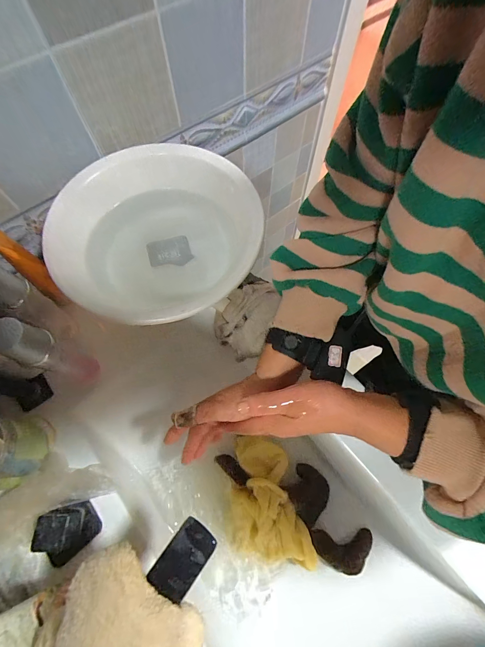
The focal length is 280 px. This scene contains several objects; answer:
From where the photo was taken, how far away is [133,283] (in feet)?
1.37

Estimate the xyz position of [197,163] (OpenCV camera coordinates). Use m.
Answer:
(-0.070, -0.248, 0.441)

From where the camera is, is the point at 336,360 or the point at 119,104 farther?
the point at 119,104

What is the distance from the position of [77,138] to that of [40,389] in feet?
1.18

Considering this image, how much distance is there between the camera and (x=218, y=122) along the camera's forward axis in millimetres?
548

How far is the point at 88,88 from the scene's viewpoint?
1.186 feet

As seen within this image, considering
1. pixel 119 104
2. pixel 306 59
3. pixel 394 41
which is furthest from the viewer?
pixel 306 59

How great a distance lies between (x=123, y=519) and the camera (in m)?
0.36

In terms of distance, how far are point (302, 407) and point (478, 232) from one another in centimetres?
19.2

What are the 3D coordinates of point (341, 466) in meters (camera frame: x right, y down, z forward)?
(0.158, 0.229, 0.455)

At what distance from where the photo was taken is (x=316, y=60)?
613mm

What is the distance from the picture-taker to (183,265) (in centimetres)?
45.3

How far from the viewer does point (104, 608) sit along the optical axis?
0.708ft

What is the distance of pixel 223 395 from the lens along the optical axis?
1.058 ft

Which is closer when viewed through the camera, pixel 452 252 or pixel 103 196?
pixel 452 252

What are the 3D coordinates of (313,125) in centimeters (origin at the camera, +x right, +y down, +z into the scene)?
(19.0, -52.9, 75.8)

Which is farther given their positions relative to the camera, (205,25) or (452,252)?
(205,25)

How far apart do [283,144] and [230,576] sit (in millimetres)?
898

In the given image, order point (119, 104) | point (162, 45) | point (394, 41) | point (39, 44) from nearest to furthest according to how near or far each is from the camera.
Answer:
point (394, 41) < point (39, 44) < point (119, 104) < point (162, 45)

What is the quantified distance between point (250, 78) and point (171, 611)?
31.44 inches

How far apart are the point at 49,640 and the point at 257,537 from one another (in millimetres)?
261

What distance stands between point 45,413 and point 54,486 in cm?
10.7

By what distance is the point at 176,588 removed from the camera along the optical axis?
243 millimetres
